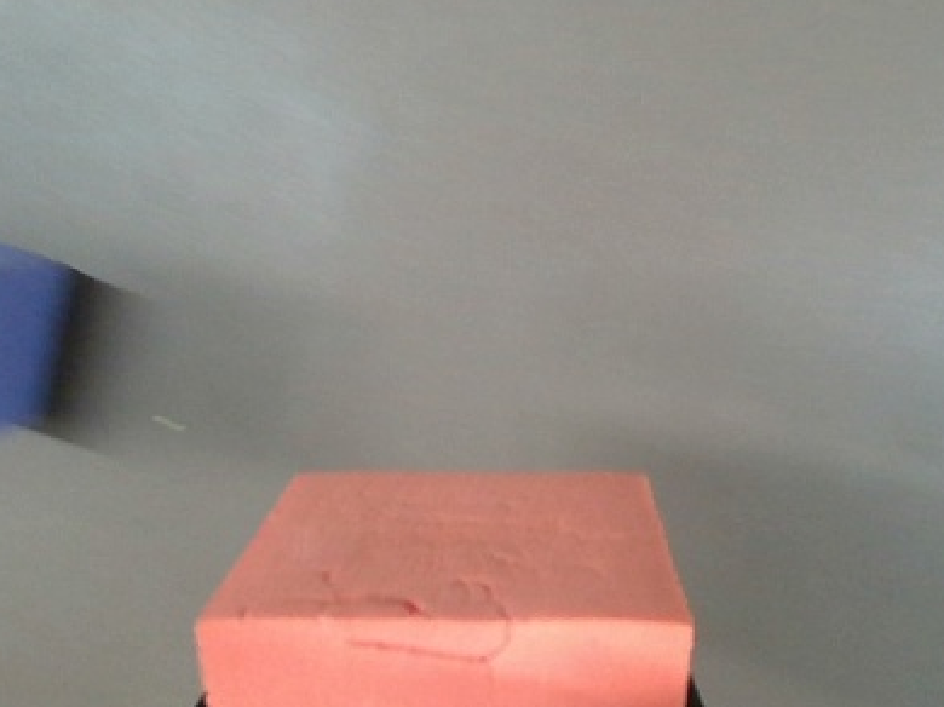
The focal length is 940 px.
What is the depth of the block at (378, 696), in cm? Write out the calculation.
Actual size ≈ 6.0 cm
Opposite edges: (209, 696), (683, 696)
Size in pixels = 683 - 209 = 474 px
Distance from the camera = focal length · actual size / size in pixels = 940 · 6.0 / 474 = 11.9 cm
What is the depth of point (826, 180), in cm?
31.9
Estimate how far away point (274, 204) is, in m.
0.327
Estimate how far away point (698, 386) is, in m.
0.330
